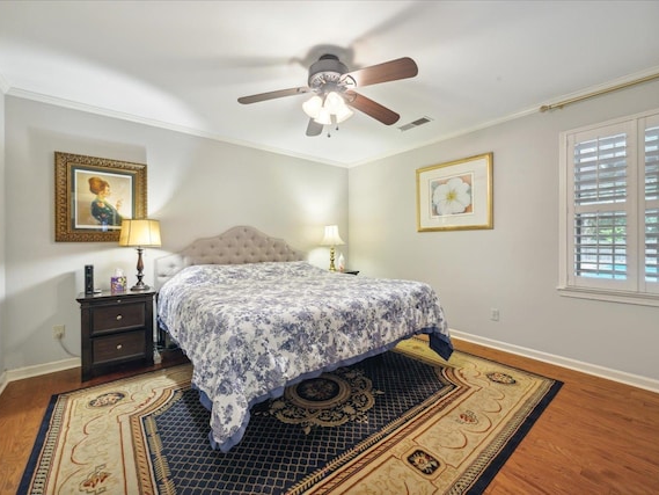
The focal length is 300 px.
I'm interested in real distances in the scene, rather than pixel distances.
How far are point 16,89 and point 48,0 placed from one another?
145 cm

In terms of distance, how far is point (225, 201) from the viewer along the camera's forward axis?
151 inches

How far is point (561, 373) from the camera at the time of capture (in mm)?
2682

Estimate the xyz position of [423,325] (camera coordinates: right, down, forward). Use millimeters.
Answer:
(840, 695, 2666)

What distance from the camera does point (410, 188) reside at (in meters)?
4.21

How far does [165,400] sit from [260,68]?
265 cm

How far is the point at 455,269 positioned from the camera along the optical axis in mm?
3725

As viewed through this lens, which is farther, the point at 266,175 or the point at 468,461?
the point at 266,175

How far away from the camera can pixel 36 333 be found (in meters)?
2.71

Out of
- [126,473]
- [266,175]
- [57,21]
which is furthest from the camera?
[266,175]

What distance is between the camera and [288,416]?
6.65 ft

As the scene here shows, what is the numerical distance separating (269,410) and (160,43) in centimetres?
267

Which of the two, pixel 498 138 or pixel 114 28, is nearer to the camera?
pixel 114 28

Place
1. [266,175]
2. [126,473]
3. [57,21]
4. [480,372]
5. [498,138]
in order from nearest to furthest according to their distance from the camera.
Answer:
[126,473]
[57,21]
[480,372]
[498,138]
[266,175]

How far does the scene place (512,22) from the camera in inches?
73.7

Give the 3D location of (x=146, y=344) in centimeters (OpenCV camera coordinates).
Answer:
(-176, 93, 287)

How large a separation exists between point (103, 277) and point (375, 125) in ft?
11.0

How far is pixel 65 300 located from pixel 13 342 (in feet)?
1.54

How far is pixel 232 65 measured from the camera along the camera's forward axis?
2319 mm

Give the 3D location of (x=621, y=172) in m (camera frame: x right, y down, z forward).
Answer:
(2.49, -0.64, 2.54)

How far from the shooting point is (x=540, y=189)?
9.85ft

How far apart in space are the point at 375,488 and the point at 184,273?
8.52 feet

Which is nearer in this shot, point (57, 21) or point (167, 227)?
point (57, 21)
